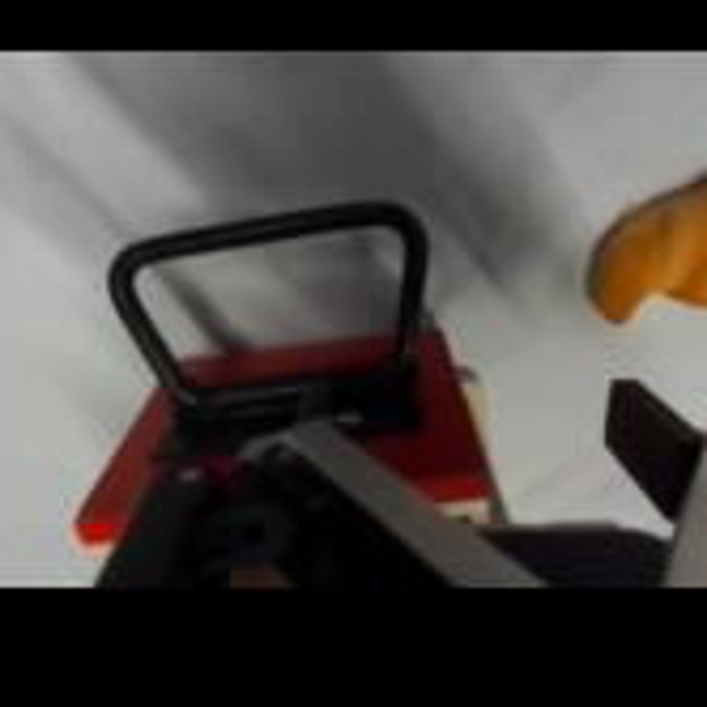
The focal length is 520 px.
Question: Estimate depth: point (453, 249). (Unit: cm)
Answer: 21.1 centimeters

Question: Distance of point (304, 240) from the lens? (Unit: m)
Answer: 0.208 meters

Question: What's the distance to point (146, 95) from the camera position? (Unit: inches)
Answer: 7.1 inches

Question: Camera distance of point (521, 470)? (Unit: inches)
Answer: 10.8 inches

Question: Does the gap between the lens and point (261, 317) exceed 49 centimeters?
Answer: no

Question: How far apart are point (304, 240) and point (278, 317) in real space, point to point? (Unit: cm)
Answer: 3.7 centimeters

